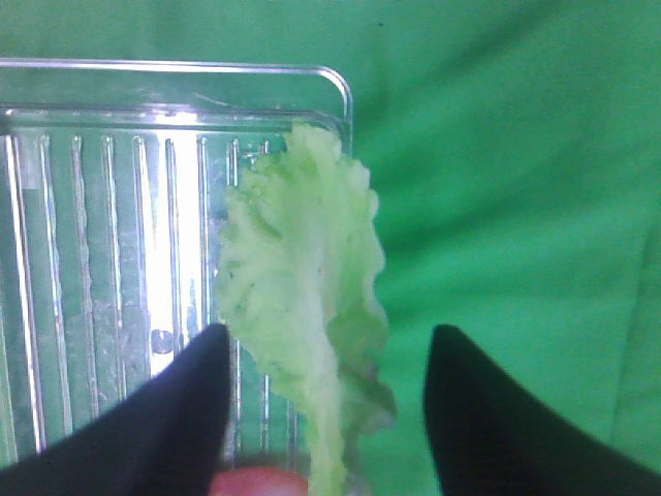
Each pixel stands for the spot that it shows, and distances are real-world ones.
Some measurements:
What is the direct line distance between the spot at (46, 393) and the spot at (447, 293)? 6.3 in
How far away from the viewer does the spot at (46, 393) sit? 8.0 in
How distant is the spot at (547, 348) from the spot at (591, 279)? 1.2 in
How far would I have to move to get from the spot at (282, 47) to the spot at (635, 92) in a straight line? 5.0 in
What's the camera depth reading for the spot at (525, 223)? 7.6 in
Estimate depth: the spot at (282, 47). 7.1 in
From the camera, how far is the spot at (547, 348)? 8.0 in
